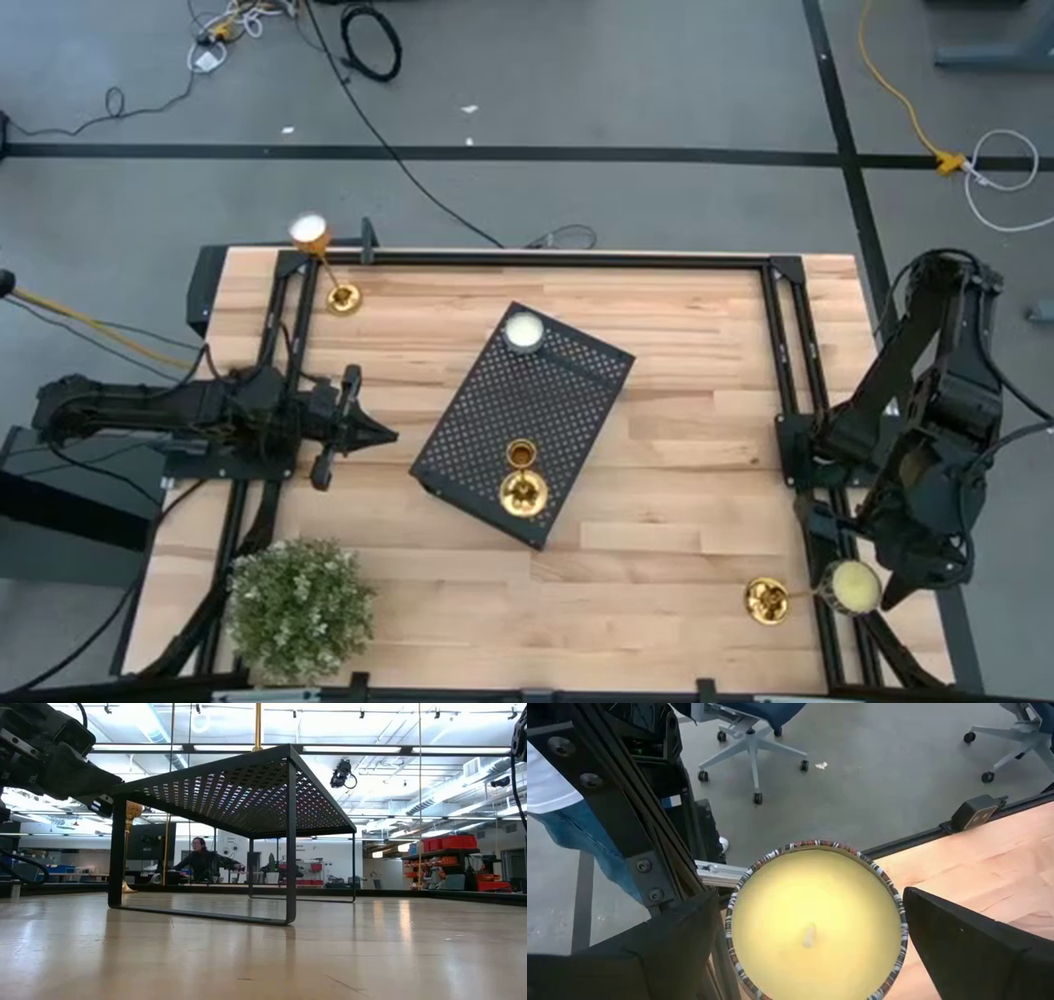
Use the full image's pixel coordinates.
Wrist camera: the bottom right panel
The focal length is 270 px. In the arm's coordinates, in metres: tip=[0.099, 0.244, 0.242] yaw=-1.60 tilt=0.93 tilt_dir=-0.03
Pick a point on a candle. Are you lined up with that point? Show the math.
Candle: at (810, 919)
Going straight down, the gripper lands at: (813, 898)
Gap right in the image ≈ -0.003 m
Gap up in the image ≈ -0.013 m
Image right, in the arm's axes = (cos(yaw), sin(yaw)) = (cos(-1.60), sin(-1.60)) = (-0.029, -1.000)
Image up, in the arm's axes = (-sin(yaw), cos(yaw)) = (1.000, -0.029)
Move = gap right * image right + gap up * image up = -0.003 * (-0.029, -1.000) + (-0.013) * (1.000, -0.029) = (-0.013, 0.003) m
Target = tip + move = (0.099, 0.244) + (-0.013, 0.003) = (0.086, 0.247) m
Length of the move = sqrt((-0.013)^2 + 0.003^2) = 0.013 m
Lined up (within 0.02 m)? 0.013 < 0.02, so yes
